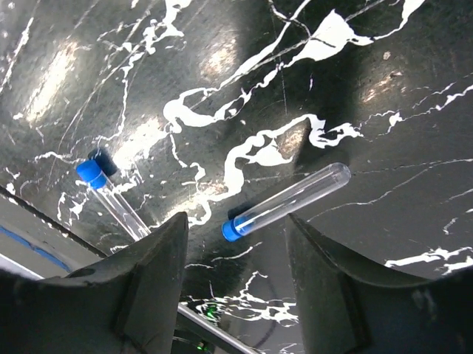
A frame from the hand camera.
Would shifting the blue cap near (89, 171) a little to the left in the picture bring it closer to the test tube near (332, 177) there? Format: JSON -> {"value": "no"}
Rotate the picture 90 degrees clockwise. Does the test tube end up below or above the blue cap near (89, 171)? Format: JSON -> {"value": "below"}
